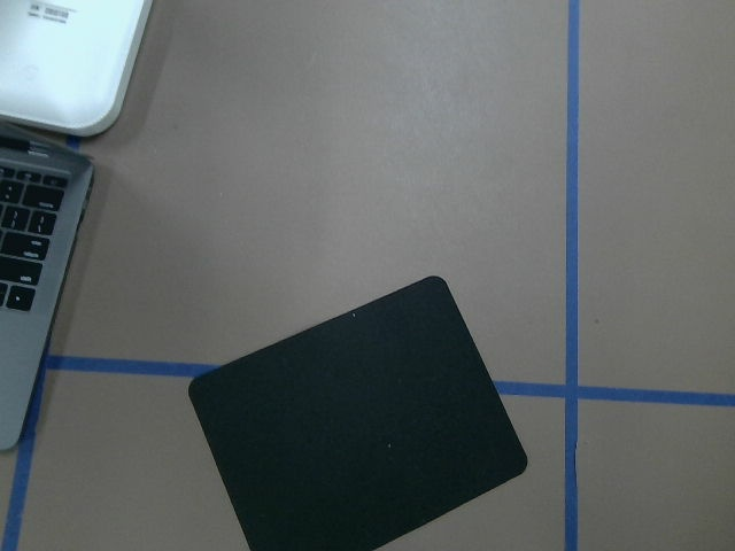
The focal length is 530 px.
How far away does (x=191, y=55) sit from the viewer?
420mm

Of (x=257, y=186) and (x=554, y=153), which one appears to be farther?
(x=554, y=153)

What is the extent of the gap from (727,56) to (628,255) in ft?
0.71

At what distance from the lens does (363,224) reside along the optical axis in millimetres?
414

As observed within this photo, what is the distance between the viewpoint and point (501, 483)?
0.40 meters

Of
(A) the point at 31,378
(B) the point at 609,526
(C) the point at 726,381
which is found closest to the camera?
(A) the point at 31,378

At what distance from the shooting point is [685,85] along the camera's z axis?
464 mm

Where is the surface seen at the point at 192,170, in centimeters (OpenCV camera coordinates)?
(-13.5, -7.9, 40.7)

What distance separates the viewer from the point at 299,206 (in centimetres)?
41.1

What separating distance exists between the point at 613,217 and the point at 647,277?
0.182 feet

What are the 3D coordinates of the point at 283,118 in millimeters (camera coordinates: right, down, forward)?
(-67, -123, 421)

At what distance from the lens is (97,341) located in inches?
14.99

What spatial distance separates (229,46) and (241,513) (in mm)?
356

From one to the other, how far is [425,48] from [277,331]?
10.37 inches

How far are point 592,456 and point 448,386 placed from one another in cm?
12.3

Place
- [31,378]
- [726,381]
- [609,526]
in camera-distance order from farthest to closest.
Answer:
[726,381] → [609,526] → [31,378]

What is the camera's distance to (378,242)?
0.41 m

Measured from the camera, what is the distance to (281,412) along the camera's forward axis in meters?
0.39

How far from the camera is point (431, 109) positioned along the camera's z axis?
436 millimetres

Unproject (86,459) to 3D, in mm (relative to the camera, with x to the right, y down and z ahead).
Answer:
(-195, 130, 368)

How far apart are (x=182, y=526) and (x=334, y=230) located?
0.24m

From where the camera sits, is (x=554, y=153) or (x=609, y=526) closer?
(x=609, y=526)
